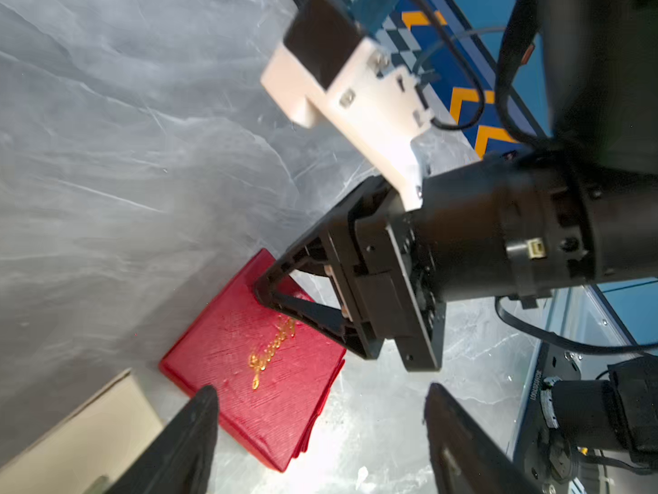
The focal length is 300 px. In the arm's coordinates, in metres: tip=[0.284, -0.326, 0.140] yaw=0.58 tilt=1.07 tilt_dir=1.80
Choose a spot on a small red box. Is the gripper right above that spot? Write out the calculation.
Small red box: at (271, 400)
Where the gripper would land: (235, 402)
Gap right in the image ≈ 0.020 m
Gap up in the image ≈ 0.001 m
Image right, in the arm's axes = (cos(yaw), sin(yaw)) = (cos(0.58), sin(0.58)) = (0.836, 0.548)
Image up, in the arm's axes = (-sin(yaw), cos(yaw)) = (-0.548, 0.836)
Move = gap right * image right + gap up * image up = 0.020 * (0.836, 0.548) + 0.001 * (-0.548, 0.836) = (0.016, 0.012) m
Goal = tip + move = (0.284, -0.326) + (0.016, 0.012) = (0.300, -0.314) m
Distance to move = sqrt(0.016^2 + 0.012^2) = 0.02000 m
Lined up (within 0.02 m)? 0.02000 >= 0.02, so no
